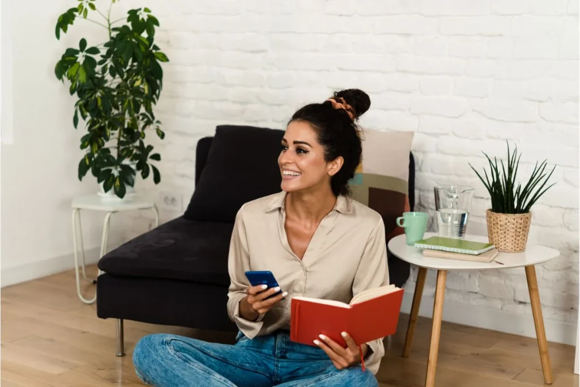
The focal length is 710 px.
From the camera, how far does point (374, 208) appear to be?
2.77 m

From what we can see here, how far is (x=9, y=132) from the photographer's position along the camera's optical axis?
11.5ft

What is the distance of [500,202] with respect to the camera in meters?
2.47

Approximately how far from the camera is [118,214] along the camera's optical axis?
411cm

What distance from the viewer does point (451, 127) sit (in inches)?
122

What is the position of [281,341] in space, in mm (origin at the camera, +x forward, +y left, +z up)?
(2025, 25, -421)

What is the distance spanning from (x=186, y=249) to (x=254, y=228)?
0.62 metres

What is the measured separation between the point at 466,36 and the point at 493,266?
3.84 ft

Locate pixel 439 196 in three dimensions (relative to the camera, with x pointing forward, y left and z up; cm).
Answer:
(252, -53, -1)

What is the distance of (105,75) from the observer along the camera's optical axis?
12.0 ft

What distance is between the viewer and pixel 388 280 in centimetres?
201

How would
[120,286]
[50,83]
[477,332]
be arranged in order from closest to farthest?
[120,286] → [477,332] → [50,83]

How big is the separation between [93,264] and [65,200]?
1.27 feet

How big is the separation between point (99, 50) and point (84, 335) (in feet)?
4.54

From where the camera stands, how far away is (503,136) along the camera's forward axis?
298 cm

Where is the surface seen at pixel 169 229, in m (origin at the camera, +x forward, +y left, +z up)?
(2.89, 0.49, -0.15)

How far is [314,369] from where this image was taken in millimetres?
1979

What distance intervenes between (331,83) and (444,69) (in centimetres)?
54

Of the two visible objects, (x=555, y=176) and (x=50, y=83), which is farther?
(x=50, y=83)

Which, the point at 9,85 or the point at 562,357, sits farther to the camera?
the point at 9,85

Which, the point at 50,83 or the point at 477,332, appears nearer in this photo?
the point at 477,332

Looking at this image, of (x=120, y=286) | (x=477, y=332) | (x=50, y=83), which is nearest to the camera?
(x=120, y=286)

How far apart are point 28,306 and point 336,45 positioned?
1.84 m
